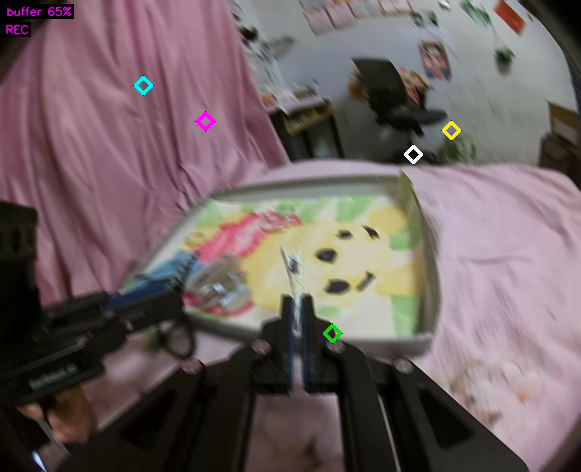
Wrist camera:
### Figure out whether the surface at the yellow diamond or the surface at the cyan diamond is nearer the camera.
surface at the cyan diamond

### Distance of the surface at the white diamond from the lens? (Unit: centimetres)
147.7

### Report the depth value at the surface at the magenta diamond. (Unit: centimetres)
82.4

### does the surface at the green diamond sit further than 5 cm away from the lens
Yes

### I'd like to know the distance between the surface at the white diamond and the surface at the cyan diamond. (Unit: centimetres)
179.3

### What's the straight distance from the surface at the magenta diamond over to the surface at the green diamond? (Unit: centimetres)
101.8

